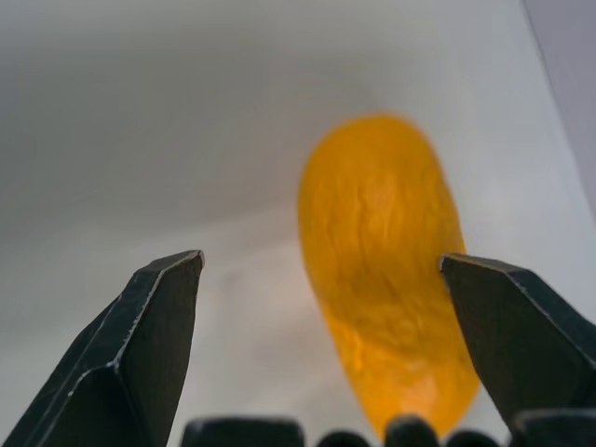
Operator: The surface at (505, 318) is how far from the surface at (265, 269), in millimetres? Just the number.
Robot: 78
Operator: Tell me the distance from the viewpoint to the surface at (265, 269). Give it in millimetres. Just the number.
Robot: 131
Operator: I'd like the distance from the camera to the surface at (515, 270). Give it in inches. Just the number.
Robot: 3.0
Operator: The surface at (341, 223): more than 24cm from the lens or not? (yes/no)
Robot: no
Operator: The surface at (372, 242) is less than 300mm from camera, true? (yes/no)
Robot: yes
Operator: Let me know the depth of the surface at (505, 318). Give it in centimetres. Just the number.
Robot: 7.5
